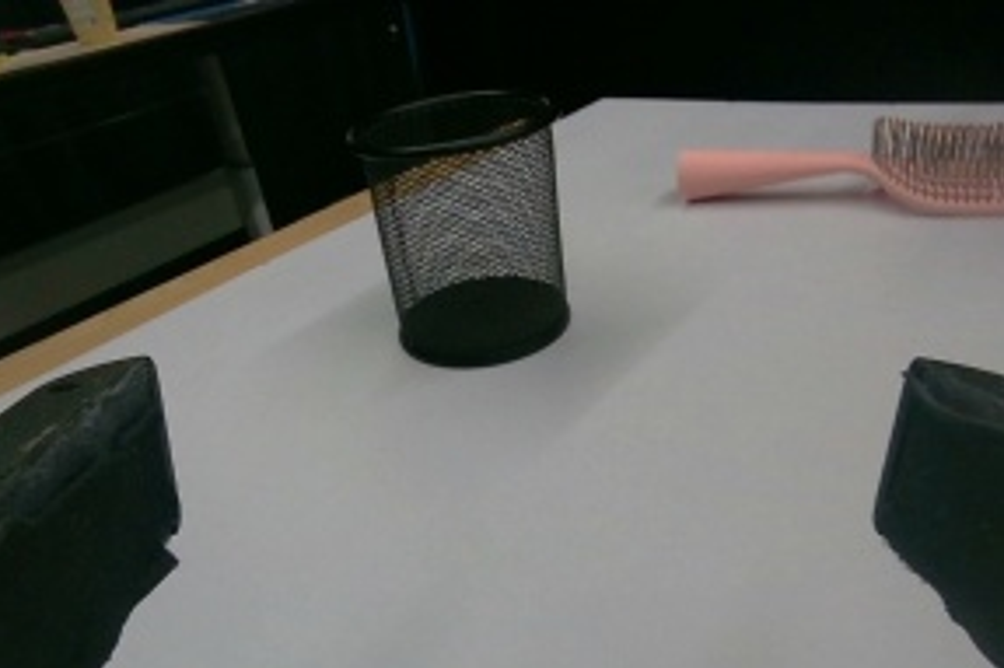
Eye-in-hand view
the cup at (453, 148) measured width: 7.7cm
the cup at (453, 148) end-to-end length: 12.6cm
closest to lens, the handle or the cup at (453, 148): the cup
